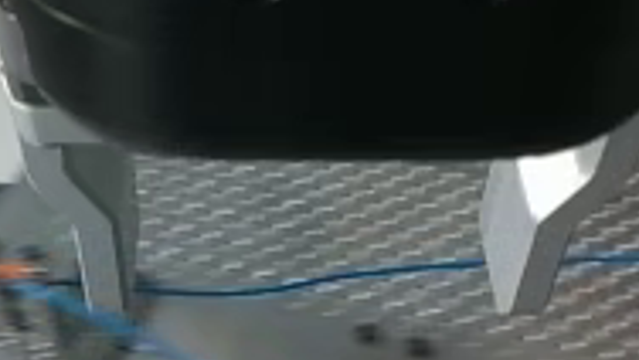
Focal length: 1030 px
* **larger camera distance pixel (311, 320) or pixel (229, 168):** pixel (229, 168)
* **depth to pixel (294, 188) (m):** 0.662
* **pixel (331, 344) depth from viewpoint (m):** 0.576
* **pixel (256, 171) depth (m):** 0.672
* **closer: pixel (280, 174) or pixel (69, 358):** pixel (69, 358)
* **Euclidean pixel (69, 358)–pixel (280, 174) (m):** 0.188
